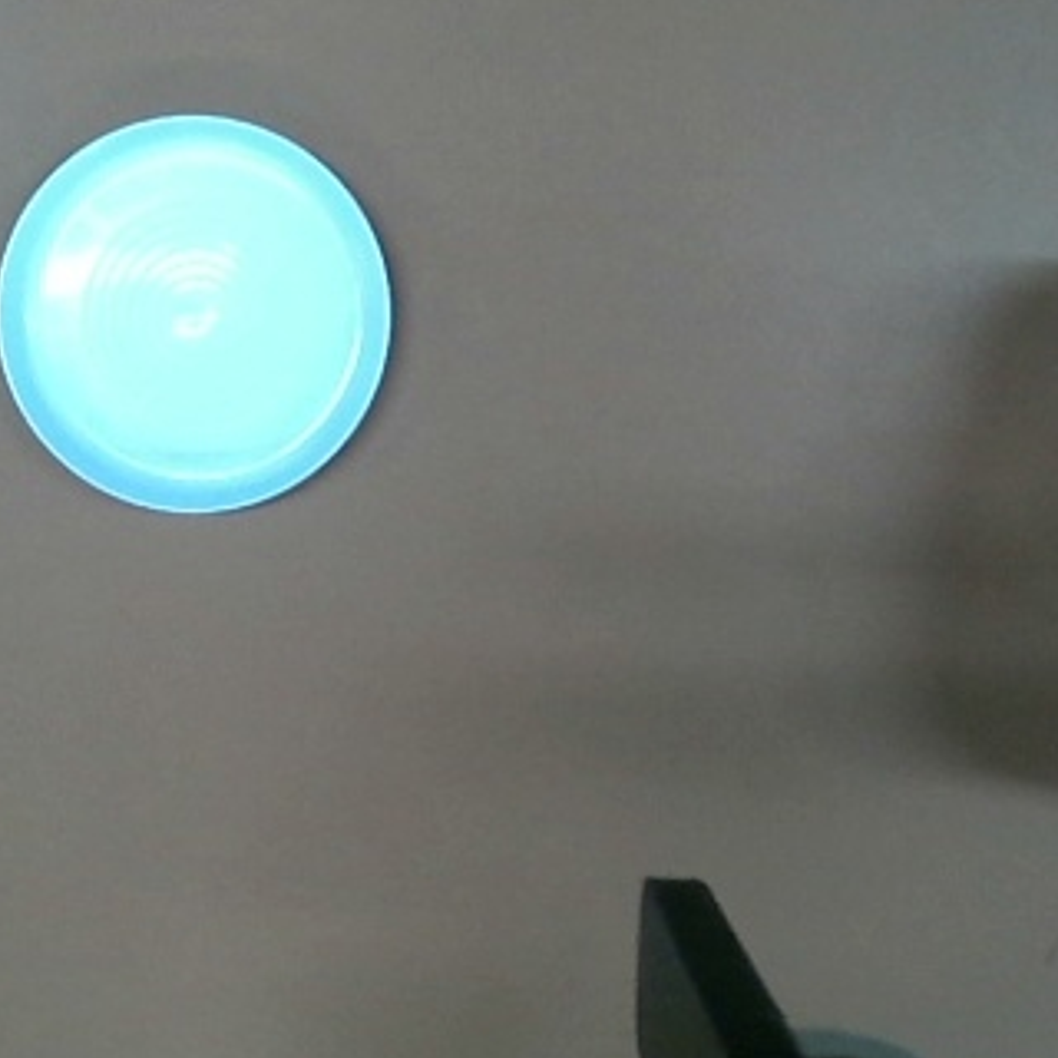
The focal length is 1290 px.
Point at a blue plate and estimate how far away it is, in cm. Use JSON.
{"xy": [193, 285], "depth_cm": 61.2}
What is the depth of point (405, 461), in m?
0.623
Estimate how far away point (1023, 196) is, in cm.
60.9
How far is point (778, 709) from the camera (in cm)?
63.0
